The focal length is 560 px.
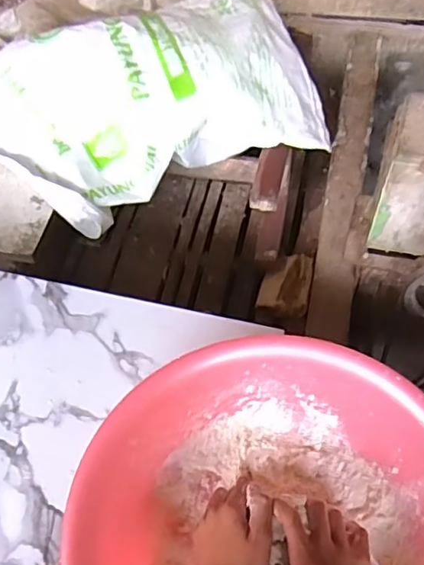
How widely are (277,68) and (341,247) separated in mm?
390

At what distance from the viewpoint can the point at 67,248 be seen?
1.32m

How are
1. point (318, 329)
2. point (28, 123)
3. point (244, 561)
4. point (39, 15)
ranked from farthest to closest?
1. point (39, 15)
2. point (28, 123)
3. point (318, 329)
4. point (244, 561)

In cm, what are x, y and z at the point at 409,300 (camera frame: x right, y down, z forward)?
(33.4, 3.0, 94.0)

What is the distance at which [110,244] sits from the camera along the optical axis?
1.35 metres

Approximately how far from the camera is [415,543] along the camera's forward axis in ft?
1.90

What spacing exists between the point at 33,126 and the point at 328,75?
78.8cm

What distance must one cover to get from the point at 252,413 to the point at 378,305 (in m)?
0.53

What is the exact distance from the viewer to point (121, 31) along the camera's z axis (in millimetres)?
1157

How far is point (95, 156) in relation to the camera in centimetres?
117.8

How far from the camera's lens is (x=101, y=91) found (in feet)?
3.79

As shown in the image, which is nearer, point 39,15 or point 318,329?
point 318,329

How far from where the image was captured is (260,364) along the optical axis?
63.0cm

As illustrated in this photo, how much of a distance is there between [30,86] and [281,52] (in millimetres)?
511

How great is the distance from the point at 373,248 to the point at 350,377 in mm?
466

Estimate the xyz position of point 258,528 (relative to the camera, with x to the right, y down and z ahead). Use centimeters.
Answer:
(4.5, 24.1, 52.1)

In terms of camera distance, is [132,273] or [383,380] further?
[132,273]

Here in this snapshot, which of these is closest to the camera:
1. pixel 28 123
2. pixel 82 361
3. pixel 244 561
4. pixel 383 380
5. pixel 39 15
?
pixel 244 561

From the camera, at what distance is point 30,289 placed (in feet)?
2.72

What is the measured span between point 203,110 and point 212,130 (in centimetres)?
4.7

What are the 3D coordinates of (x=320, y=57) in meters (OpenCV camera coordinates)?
(0.285, -0.580, 1.537)

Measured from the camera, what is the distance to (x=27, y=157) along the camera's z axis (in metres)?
1.19

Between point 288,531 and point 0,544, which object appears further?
point 0,544
